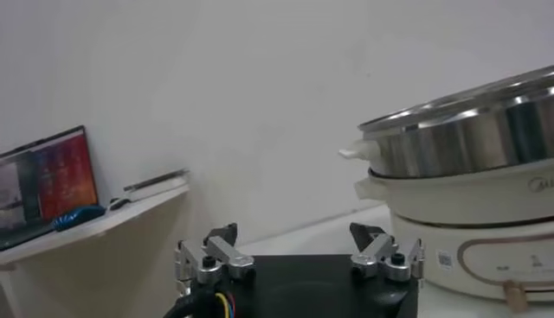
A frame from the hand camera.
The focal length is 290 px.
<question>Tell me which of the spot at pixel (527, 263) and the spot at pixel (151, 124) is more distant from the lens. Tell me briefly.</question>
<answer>It would be the spot at pixel (151, 124).</answer>
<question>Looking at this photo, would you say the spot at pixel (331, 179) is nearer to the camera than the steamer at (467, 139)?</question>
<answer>no</answer>
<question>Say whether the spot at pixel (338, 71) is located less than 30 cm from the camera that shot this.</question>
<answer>no</answer>
